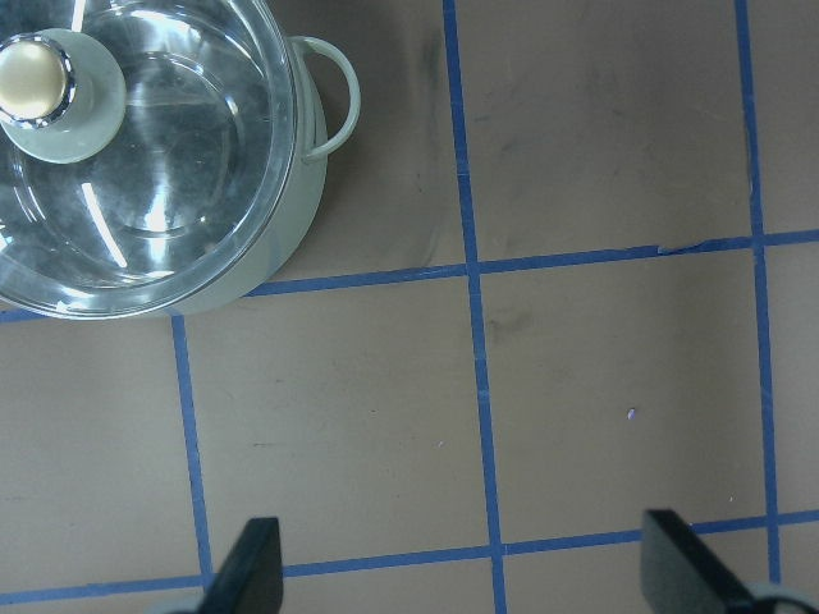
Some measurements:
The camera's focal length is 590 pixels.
To get the tool pointing straight at the pot at pixel (291, 218), which way do I go and by how much? Answer in a sentence.
Shift it 92 millimetres left and 95 millimetres up.
How much more must the gripper move forward for its fingers to be level with the pot at pixel (291, 218)? Tell me briefly.
236 millimetres more.
